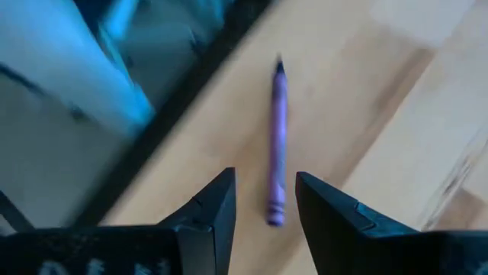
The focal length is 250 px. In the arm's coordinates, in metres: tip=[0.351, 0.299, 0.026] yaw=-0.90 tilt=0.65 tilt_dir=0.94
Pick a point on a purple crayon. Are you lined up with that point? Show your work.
Purple crayon: at (277, 198)
Spot straight below the gripper: (278, 184)
Offset right in the picture ≈ -0.001 m
Offset up in the picture ≈ -0.008 m
Picture right, in the arm's axes = (cos(yaw), sin(yaw)) = (cos(-0.90), sin(-0.90)) = (0.622, -0.783)
Picture up, in the arm's axes = (-sin(yaw), cos(yaw)) = (0.783, 0.622)
Move = offset right * picture right + offset up * picture up = -0.001 * (0.622, -0.783) + (-0.008) * (0.783, 0.622) = (-0.007, -0.004) m
Goal = tip + move = (0.351, 0.299) + (-0.007, -0.004) = (0.344, 0.295) m
Length of the move = sqrt((-0.007)^2 + (-0.004)^2) = 0.008 m
Lined up (within 0.02 m)? 0.008 < 0.02, so yes
